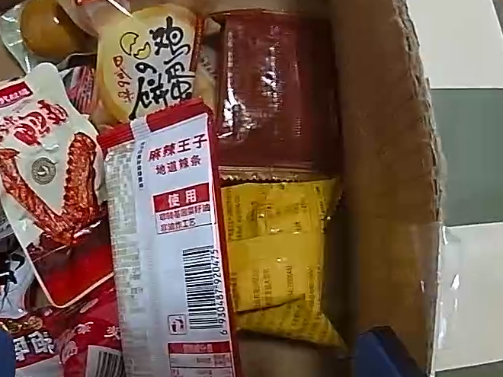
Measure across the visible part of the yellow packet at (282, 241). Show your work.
True span: about 7.1 cm
Edges: (281, 183), (284, 337)
Span in pixels = sqrt((284 - 281)^2 + (337 - 183)^2) = 154 px
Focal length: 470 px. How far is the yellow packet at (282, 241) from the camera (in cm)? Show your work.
Depth = focal length * true span / span in pixels = 470 * 7.1 / 154 = 21.7 cm
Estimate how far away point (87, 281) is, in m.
0.233
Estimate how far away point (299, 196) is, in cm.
21.1
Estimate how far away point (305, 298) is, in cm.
19.1
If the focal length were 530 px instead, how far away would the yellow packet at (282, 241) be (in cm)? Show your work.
Depth = focal length * true span / span in pixels = 530 * 7.1 / 154 = 24.4 cm
